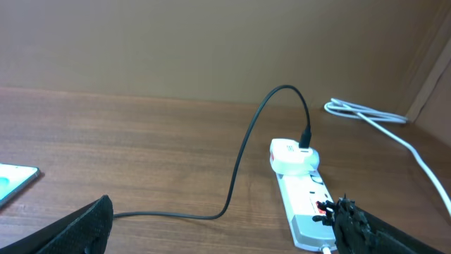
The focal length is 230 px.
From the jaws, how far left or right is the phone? 285 millimetres left
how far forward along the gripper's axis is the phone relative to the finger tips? 182 millimetres
